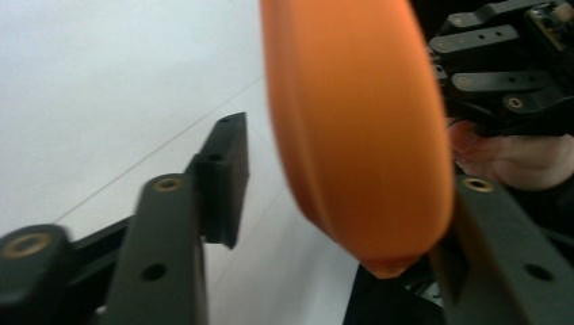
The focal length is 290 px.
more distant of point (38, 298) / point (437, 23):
Point (437, 23).
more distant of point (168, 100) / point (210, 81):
Point (210, 81).
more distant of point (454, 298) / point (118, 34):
Point (118, 34).
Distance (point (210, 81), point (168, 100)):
5.1 cm.
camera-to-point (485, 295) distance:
5.6 cm.
